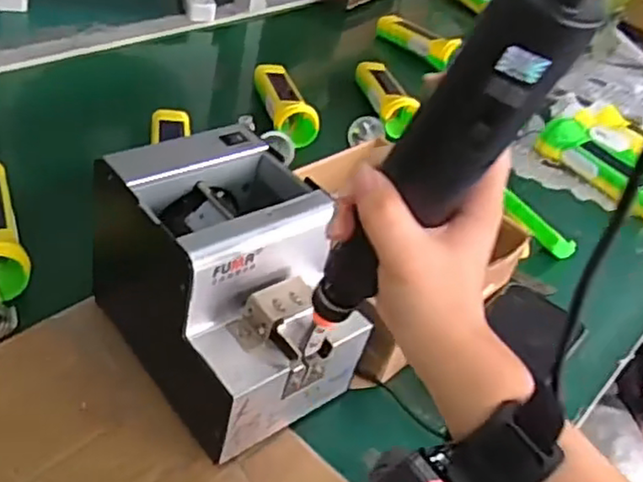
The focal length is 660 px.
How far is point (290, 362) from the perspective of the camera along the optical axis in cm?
42.6

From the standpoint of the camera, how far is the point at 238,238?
0.414m

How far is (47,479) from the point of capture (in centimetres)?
41.3

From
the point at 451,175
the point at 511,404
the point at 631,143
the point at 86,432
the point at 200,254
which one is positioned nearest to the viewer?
the point at 451,175

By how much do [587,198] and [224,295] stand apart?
55.4 centimetres

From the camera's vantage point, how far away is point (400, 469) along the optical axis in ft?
1.108

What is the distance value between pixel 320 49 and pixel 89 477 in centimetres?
93.8

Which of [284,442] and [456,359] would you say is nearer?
[456,359]

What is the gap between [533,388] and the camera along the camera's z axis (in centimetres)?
33.5

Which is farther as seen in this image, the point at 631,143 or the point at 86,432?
the point at 631,143

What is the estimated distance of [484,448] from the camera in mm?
323

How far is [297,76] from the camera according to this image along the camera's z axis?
1221 mm

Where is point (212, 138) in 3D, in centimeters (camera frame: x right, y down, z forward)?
(-8.2, -7.6, 48.7)

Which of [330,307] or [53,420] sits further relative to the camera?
[53,420]

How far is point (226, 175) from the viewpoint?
48.3 cm

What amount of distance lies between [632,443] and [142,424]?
1.023 m

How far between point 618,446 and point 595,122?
1.983ft

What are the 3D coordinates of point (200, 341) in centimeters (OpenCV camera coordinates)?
(-7.9, 6.5, 42.4)

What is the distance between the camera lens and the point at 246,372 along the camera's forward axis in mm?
415

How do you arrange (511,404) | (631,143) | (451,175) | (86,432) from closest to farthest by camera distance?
1. (451,175)
2. (511,404)
3. (86,432)
4. (631,143)

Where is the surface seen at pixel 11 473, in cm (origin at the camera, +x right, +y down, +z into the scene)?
(-20.0, 15.0, 40.9)

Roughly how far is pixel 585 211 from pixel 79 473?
2.094 feet

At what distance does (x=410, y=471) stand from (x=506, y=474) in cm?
4.4
